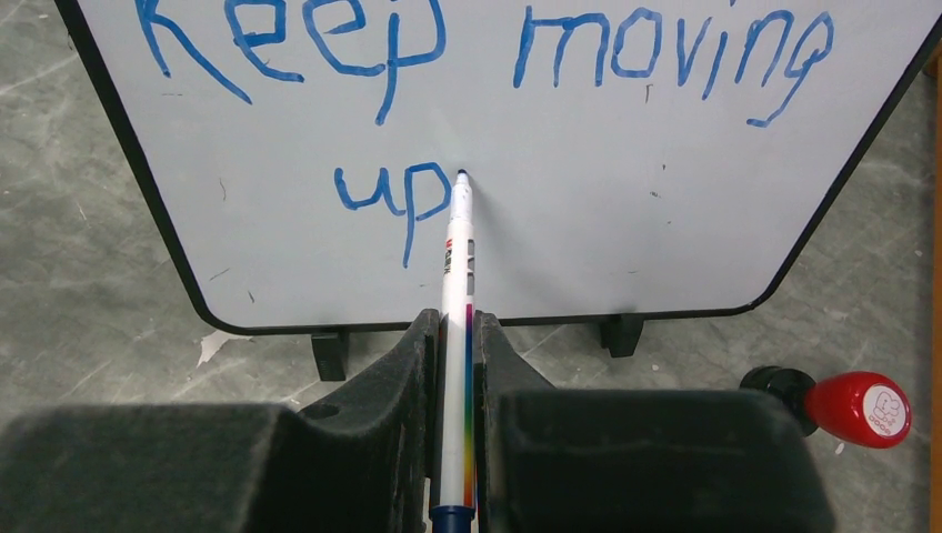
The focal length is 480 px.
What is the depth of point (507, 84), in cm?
17.2
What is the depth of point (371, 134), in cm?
17.9
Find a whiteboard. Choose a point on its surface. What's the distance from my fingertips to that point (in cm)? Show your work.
Where the fingertips would meet: pixel (461, 325), depth ≈ 14.9 cm
Whiteboard: pixel (659, 124), depth ≈ 18.8 cm
Ahead = object depth - fingertip depth = 18.8 - 14.9 = 3.9 cm
Right of the fingertips ≈ 7.6 cm
Down from the fingertips ≈ -7.3 cm
Distance = sqrt(ahead^2 + right^2 + down^2) = sqrt(3.9^2 + 7.6^2 + (-7.3)^2) = 11.2 cm
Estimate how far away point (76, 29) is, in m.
0.148
